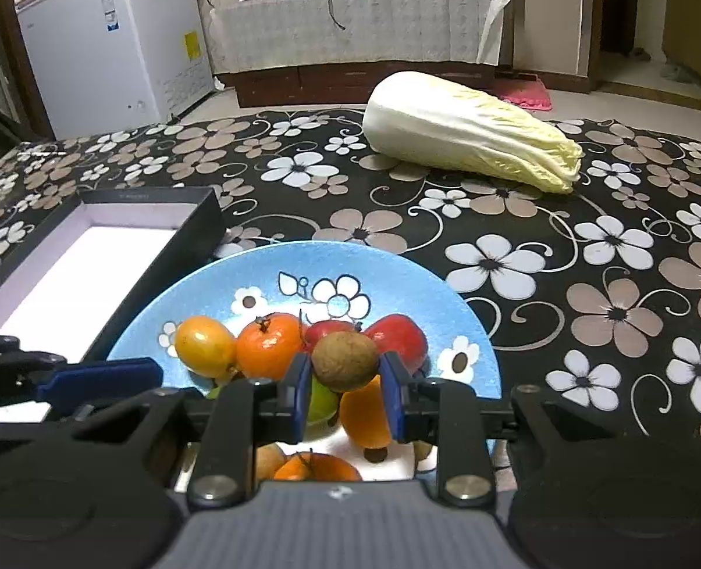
point [73, 56] behind point [244, 401] (depth)	1444mm
point [284, 488]-to-point [406, 159] depth gap	339mm
which farther point [503, 39] or point [522, 498]	point [503, 39]
camera range to point [281, 285]	273mm
true distance point [522, 498] to point [406, 159]	376mm
point [244, 401]–point [73, 56] distance	2237mm
